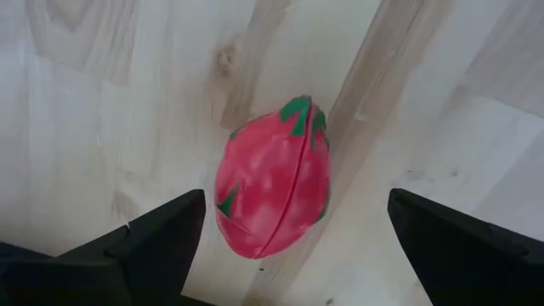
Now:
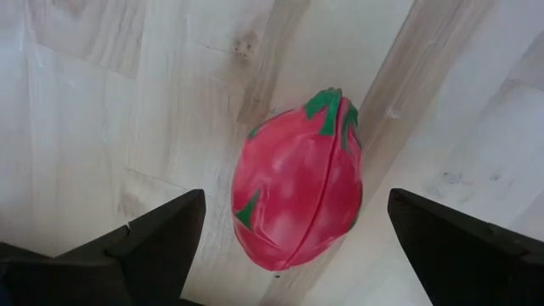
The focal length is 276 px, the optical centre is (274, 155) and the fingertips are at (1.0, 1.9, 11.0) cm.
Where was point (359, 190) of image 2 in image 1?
[326, 184]
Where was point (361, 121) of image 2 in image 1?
[330, 123]
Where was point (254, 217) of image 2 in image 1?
[234, 208]
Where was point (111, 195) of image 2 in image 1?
[105, 196]
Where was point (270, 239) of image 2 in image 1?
[248, 228]
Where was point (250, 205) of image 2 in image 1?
[230, 198]
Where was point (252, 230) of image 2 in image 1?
[233, 221]
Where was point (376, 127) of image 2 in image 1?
[345, 128]
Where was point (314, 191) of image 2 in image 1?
[286, 185]
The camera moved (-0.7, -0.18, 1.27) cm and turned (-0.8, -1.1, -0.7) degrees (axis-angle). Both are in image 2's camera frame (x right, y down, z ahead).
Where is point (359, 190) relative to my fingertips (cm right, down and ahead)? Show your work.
Same point in image 1: (326, 184)
Lens distortion: small
Without the rotation = (326, 184) rotated by (0.8, 1.1, 0.7) degrees = (331, 181)
Parallax in x = 331 − 359 = -28 px
Pixels from centre = 331 − 274 = 57 px
Depth = (focal length × move right − pixels from centre × move ahead) / parallax = (276 × (-0.7) − 57 × 1.27) / (-28) = (-193.2 − 72.39) / (-28) = -265.59 / (-28) = 9.5 cm
Right of the camera = (x − centre x) × depth / focal length = (359 − 274) × 9.5 / 276 = 2.9 cm
Down from the camera = (y − centre y) × depth / focal length = (190 − 155) × 9.5 / 276 = 1.2 cm
Offset = (right, down, depth) − fingertips = (2.9, 1.2, 9.5) − (1.0, 1.9, 11.0) = (1.9, -0.7, -1.5) cm
Is that point where the fingertips would close? maybe
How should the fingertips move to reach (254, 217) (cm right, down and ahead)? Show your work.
Same point in image 1: (234, 208)
Lens distortion: small
Without the rotation = (234, 208) rotated by (0.8, 1.1, 0.7) degrees = (239, 203)
Parallax in x = 239 − 254 = -15 px
Pixels from centre = 239 − 274 = -35 px
Depth = (focal length × move right − pixels from centre × move ahead) / parallax = (276 × (-0.7) − (-35) × 1.27) / (-15) = (-193.2 − (-44.45)) / (-15) = -148.75 / (-15) = 9.9 cm
Right of the camera = (x − centre x) × depth / focal length = (254 − 274) × 9.9 / 276 = -0.7 cm
Down from the camera = (y − centre y) × depth / focal length = (217 − 155) × 9.9 / 276 = 2.2 cm
Offset = (right, down, depth) − fingertips = (-0.7, 2.2, 9.9) − (1.0, 1.9, 11.0) = (-1.7, 0.3, -1.1) cm
Is that point where the fingertips would close? yes
